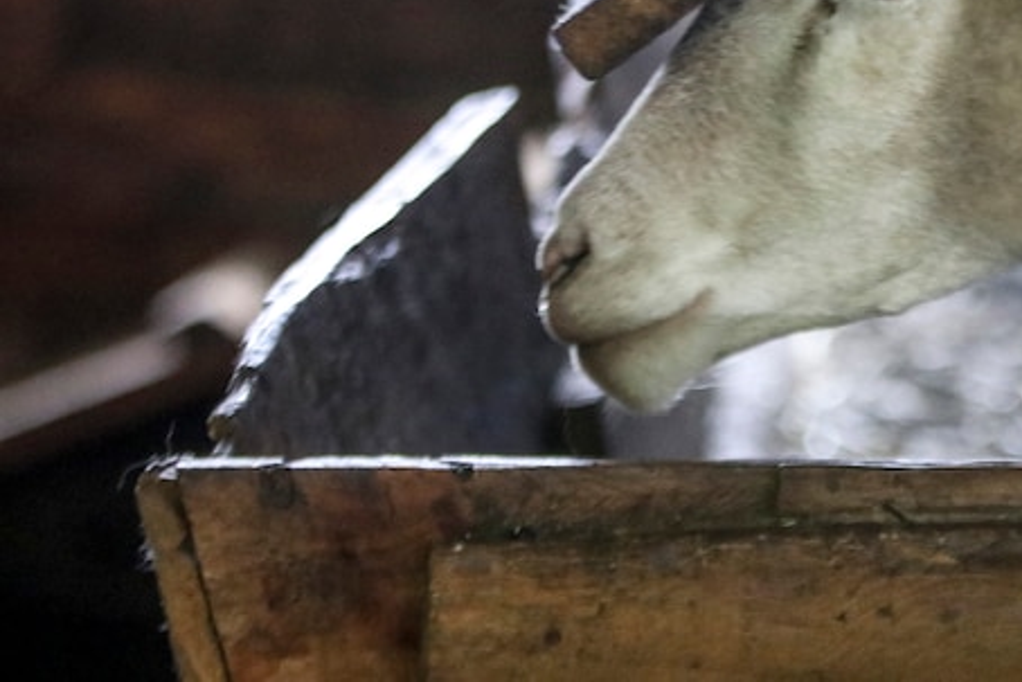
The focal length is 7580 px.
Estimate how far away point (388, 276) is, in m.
2.668
